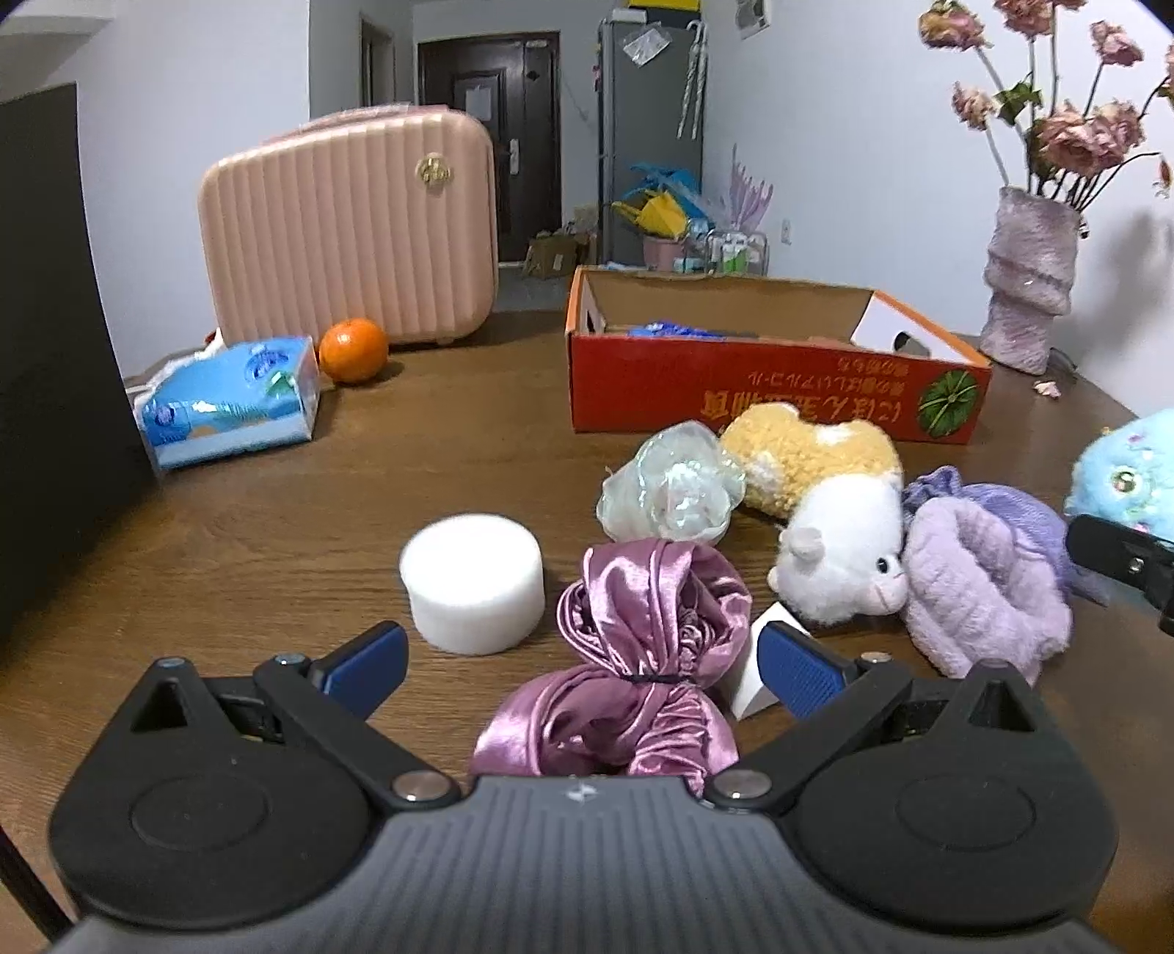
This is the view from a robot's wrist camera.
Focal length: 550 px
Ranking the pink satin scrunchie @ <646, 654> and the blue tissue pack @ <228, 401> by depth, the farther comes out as the blue tissue pack.
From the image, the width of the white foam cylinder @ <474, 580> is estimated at 2.2 in.
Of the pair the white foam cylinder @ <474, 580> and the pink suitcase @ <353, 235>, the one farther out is the pink suitcase.
